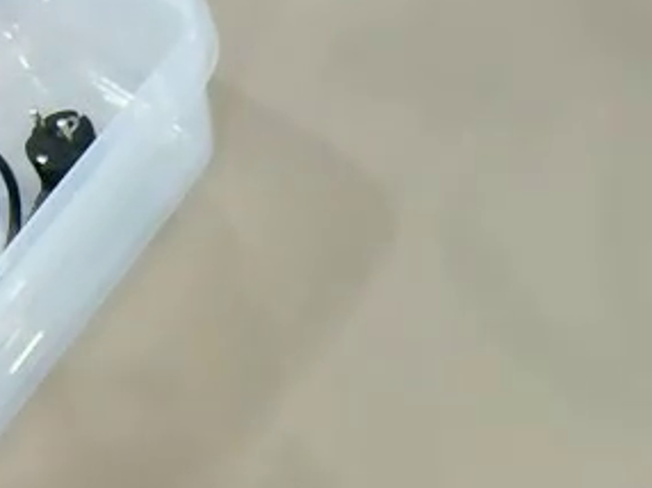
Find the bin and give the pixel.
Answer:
(128, 208)

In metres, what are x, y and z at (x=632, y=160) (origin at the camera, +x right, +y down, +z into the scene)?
(0.166, -0.048, 0.430)

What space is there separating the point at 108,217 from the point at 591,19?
0.992ft

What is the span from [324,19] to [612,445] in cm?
29.0

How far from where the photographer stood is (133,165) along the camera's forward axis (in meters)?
0.352

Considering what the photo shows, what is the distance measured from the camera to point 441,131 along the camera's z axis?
445 mm

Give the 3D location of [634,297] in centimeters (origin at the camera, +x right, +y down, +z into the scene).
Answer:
(15.6, 2.5, 39.9)

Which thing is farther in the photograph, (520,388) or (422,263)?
(422,263)

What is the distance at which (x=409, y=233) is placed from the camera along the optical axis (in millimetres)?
422

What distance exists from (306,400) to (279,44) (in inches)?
8.31

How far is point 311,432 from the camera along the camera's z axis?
1.265 ft

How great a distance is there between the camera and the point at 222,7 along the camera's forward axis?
0.493m

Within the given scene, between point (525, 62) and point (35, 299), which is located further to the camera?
point (525, 62)

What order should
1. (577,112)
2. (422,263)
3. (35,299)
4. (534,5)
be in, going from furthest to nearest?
1. (534,5)
2. (577,112)
3. (422,263)
4. (35,299)

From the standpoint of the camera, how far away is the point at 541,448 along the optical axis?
373mm

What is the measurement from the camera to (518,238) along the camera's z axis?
0.416 meters

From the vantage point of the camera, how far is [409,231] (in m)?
0.423

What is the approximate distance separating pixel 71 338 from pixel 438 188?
0.206 meters
